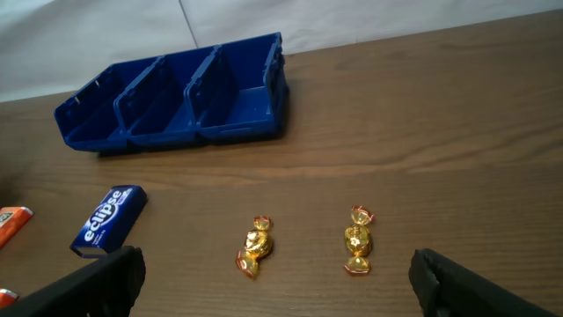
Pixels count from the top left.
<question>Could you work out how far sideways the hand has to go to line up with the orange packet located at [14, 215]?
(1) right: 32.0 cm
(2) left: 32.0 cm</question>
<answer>2</answer>
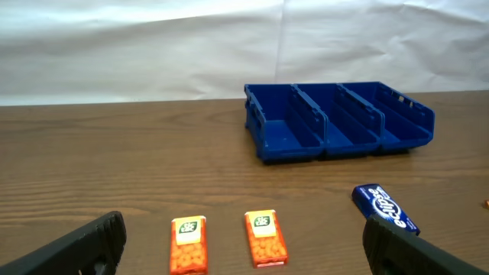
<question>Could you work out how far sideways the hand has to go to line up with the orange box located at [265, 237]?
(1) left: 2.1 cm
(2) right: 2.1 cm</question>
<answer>2</answer>
